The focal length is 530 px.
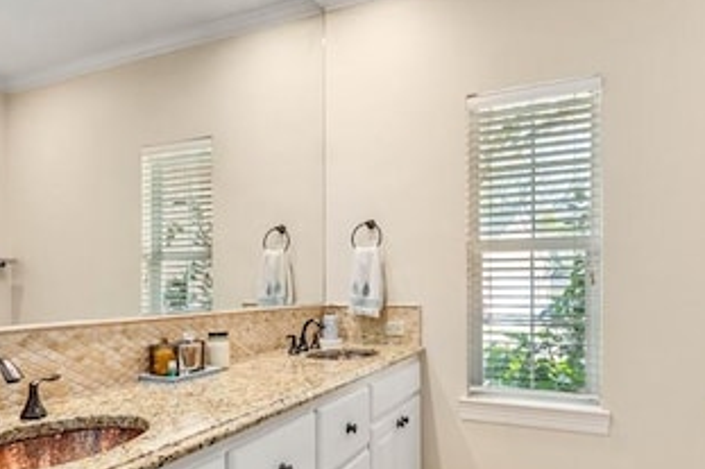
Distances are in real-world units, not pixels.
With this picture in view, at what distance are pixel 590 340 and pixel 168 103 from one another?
6.65 feet

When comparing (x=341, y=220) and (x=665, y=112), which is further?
(x=341, y=220)

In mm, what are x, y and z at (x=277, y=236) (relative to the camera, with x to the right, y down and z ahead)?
(-373, 29, 2624)

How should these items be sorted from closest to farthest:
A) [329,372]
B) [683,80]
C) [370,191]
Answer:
1. [329,372]
2. [683,80]
3. [370,191]

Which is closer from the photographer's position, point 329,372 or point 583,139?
point 329,372

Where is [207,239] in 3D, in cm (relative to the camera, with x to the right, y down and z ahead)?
(-60, 3, 218)

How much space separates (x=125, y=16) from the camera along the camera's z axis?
1875 mm

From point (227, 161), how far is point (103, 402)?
1243 mm

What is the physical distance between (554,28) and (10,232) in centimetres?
232

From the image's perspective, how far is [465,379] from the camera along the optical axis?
8.27 feet

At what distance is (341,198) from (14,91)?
65.8 inches

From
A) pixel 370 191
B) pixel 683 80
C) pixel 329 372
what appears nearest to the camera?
pixel 329 372

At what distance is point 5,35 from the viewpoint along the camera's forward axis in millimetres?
1423

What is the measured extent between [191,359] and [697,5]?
2.41 metres

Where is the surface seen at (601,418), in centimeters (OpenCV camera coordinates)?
(108, 81, 228)

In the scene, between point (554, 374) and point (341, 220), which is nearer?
point (554, 374)

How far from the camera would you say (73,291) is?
1.54 metres

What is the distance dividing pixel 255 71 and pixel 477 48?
1.06m

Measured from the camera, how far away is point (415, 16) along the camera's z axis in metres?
2.79

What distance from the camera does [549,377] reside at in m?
2.43

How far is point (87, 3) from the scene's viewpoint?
1.70m

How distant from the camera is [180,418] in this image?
1.19m

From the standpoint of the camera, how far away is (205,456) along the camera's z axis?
3.52 feet
